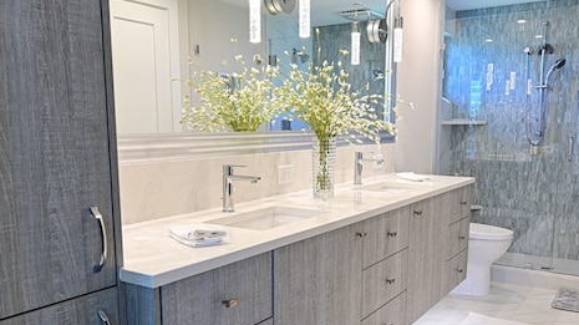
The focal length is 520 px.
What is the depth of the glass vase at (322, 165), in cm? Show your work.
Edge pixels: (325, 142), (324, 200)
True size ≈ 27.8 cm
Size in the image = sqrt((325 - 324)^2 + (200 - 142)^2) = 58 px
Depth = focal length * true size / size in the image = 520 * 27.8 / 58 = 249.2 cm
